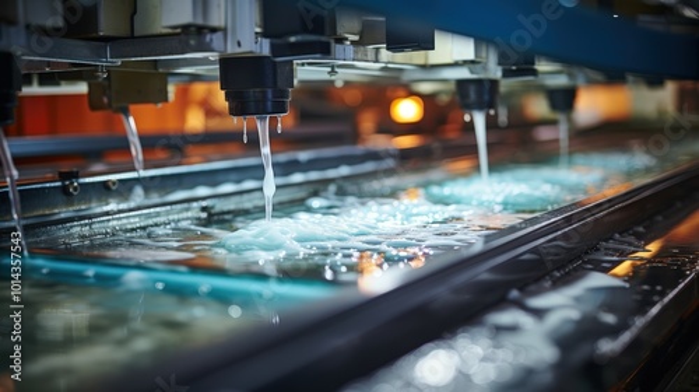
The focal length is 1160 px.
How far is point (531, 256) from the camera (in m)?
1.267
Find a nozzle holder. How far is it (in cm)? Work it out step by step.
Position in the image: (256, 86)
Opposite edges: (220, 76), (290, 91)
Apparent span = sqrt((290 - 220)^2 + (91 - 76)^2) = 72 px
True span: about 8.0 cm
Depth = focal length * true span / apparent span = 1160 * 8.0 / 72 = 128.9 cm
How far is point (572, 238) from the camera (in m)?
1.374
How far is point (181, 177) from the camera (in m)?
1.884
